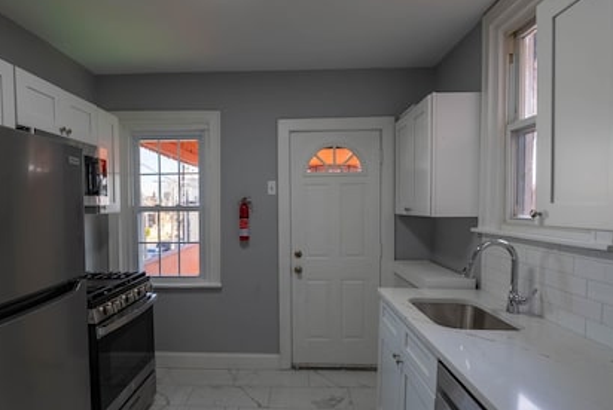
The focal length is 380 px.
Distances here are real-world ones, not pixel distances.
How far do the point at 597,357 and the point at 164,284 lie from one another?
2904 mm

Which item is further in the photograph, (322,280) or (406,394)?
(322,280)

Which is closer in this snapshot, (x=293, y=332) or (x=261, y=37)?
(x=261, y=37)

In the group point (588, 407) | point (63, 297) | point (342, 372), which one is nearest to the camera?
point (588, 407)

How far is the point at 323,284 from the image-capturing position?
3.26 m

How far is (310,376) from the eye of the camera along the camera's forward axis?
10.1 ft

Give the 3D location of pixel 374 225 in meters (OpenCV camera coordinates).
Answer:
(0.56, 0.18, 3.29)

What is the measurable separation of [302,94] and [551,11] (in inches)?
83.3

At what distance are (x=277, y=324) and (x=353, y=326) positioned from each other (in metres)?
0.65

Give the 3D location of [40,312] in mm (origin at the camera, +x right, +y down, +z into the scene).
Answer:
(-928, 376, 1227)

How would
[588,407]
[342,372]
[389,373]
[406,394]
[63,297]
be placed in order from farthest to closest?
[342,372], [389,373], [406,394], [63,297], [588,407]

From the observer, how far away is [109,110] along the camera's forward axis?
126 inches

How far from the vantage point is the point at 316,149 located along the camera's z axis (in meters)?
3.29

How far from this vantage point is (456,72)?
2859 millimetres

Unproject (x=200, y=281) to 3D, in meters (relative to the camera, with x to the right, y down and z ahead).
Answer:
(-0.95, 0.68, 3.23)

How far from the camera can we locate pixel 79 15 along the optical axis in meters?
2.22

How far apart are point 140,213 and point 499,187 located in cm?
277

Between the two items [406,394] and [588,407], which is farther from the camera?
[406,394]

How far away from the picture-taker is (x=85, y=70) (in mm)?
3048

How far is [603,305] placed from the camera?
4.93ft

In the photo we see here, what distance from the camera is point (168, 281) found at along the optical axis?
10.6ft

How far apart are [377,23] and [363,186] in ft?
4.17

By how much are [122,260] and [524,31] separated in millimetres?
3228
